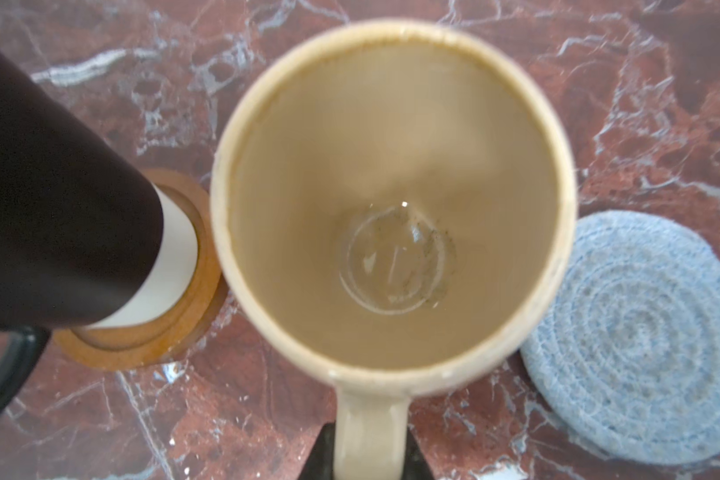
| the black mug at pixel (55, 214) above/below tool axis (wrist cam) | 6 cm up |
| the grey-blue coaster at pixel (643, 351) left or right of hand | right |
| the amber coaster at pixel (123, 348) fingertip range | 14 cm |
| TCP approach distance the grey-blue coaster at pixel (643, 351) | 4 cm |
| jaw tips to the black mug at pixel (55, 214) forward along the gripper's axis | 3 cm |
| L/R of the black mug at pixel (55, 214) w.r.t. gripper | left |
